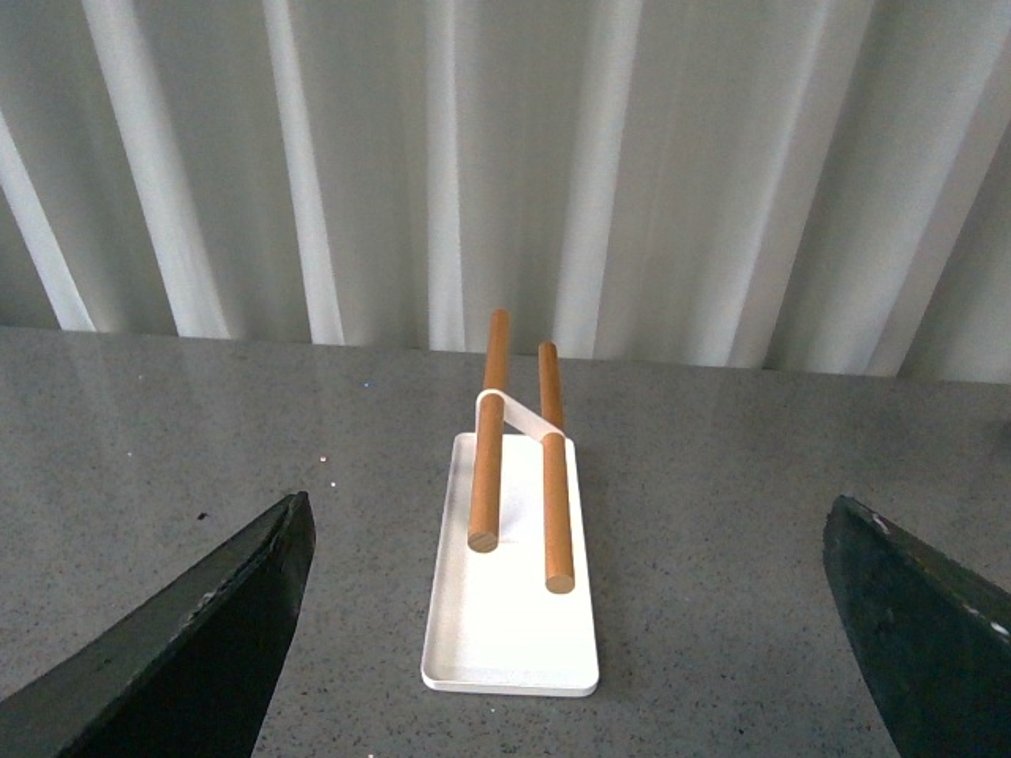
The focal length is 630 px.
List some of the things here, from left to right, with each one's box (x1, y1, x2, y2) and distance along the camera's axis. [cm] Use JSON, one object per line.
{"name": "white tray", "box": [422, 433, 599, 696], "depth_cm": 39.9}
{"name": "brown wooden rod", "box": [468, 310, 509, 553], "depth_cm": 31.0}
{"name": "white strap", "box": [475, 388, 564, 442], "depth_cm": 39.3}
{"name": "brown wooden rod", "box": [539, 343, 575, 594], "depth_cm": 29.4}

